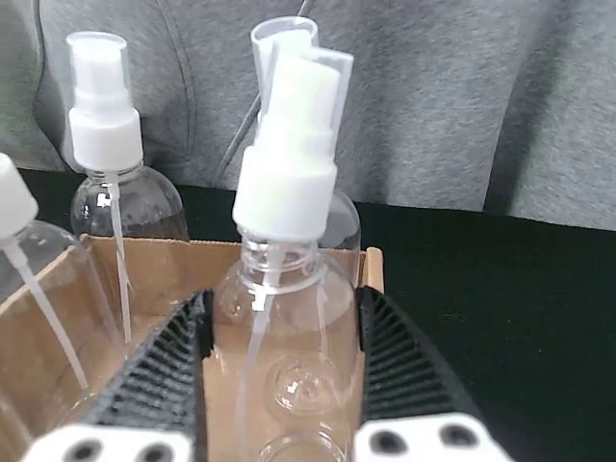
Operator: Camera distance of the spot at (595, 407)? Tell me briefly.
Robot: The camera sees the spot at (595, 407) at a depth of 18.0 cm.
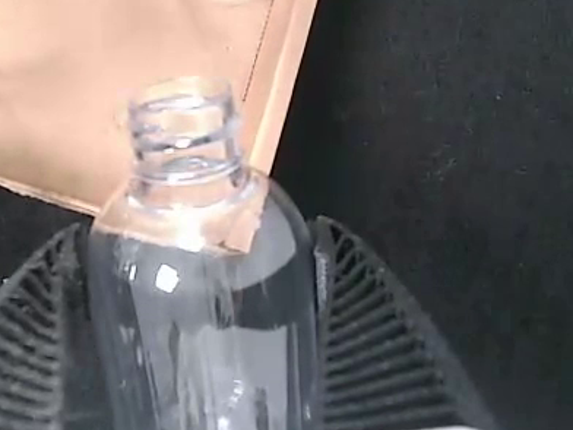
Operator: Camera distance of the cardboard box at (300, 10)? Tell me briefly.
Robot: The camera sees the cardboard box at (300, 10) at a depth of 18.1 cm.
